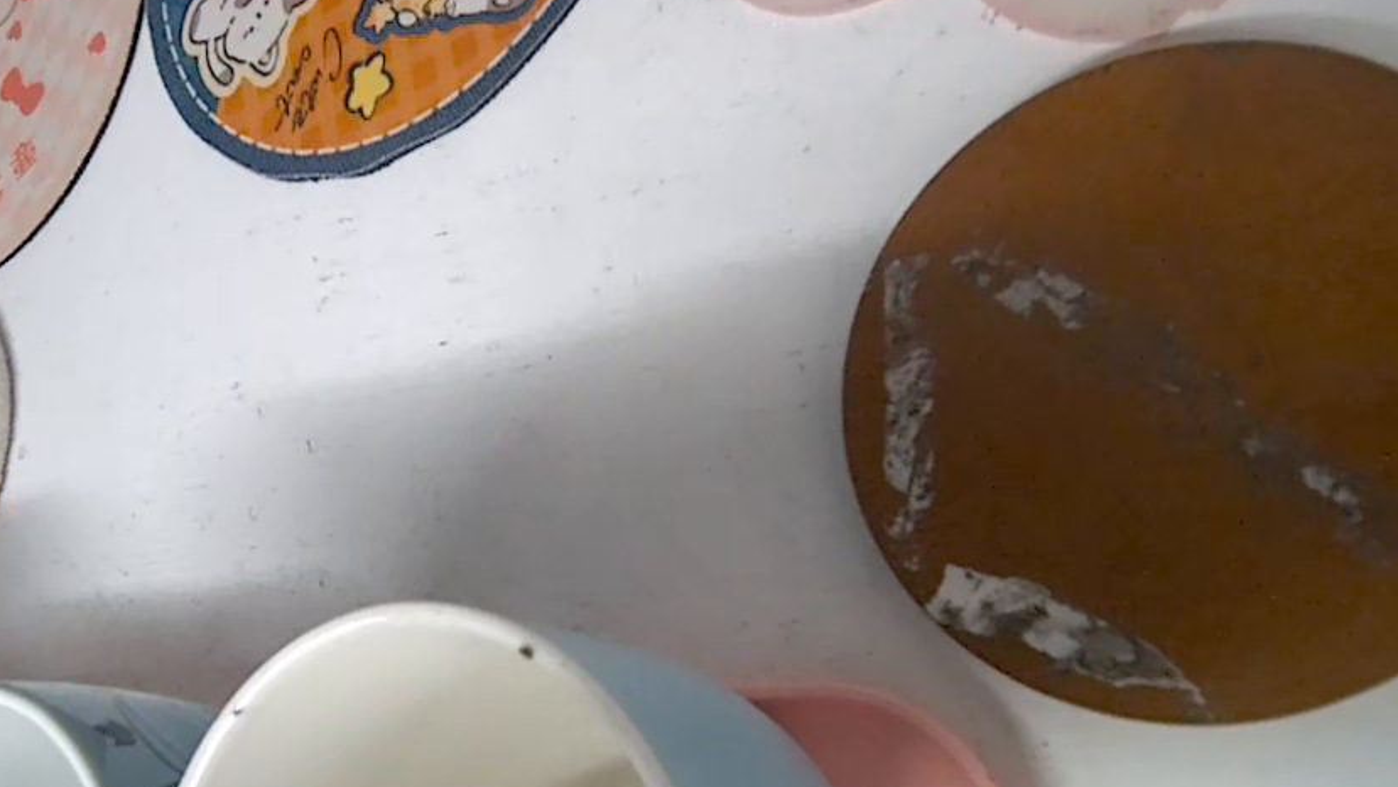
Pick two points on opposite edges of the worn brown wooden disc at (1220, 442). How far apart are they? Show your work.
Actual size ~ 10.8 cm
Edge pixels: (1220, 43), (1220, 723)
Apparent size = 723 - 43 = 680 px
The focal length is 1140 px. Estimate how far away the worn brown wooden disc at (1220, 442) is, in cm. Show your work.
Distance from the camera = focal length * actual size / apparent size = 1140 * 10.8 / 680 = 18.1 cm
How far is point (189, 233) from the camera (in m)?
0.33
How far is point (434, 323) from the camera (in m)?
0.28
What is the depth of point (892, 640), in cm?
21.7
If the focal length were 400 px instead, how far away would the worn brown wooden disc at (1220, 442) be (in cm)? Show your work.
Distance from the camera = focal length * actual size / apparent size = 400 * 10.8 / 680 = 6.4 cm
